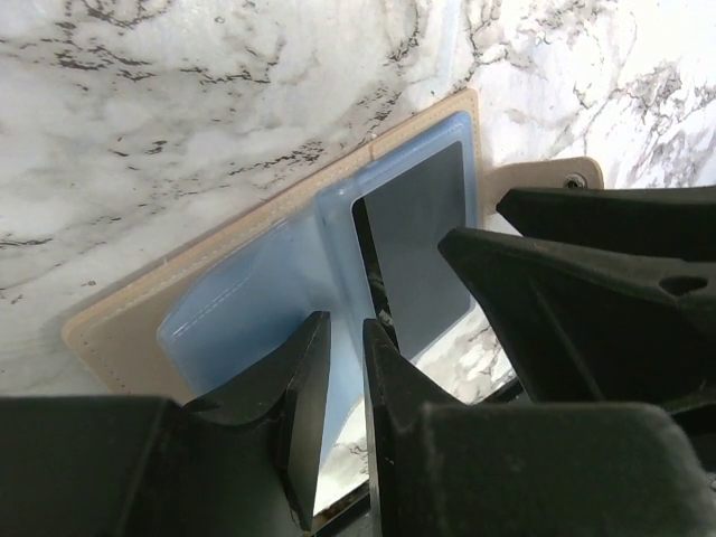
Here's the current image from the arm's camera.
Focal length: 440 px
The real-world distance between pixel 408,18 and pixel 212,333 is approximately 11.6 cm.
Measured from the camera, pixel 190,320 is 12.2 cm away.
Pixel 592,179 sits 18.2 cm from the camera.
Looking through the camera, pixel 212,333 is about 12.8 cm away.
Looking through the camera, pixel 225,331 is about 13.0 cm away.
